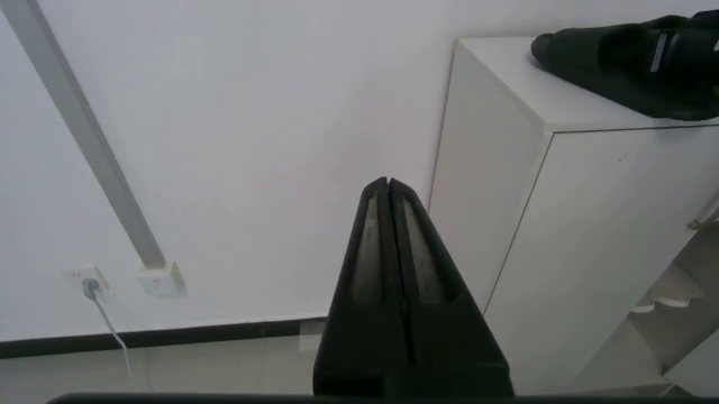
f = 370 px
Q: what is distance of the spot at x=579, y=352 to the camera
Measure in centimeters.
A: Roughly 71 cm
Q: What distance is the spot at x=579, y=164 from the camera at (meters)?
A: Roughly 0.38 m
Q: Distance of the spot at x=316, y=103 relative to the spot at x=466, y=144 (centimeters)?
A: Roughly 26 cm
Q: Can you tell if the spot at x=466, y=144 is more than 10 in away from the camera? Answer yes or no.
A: Yes
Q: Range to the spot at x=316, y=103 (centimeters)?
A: Roughly 63 cm
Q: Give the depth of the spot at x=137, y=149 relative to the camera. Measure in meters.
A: Roughly 0.65 m
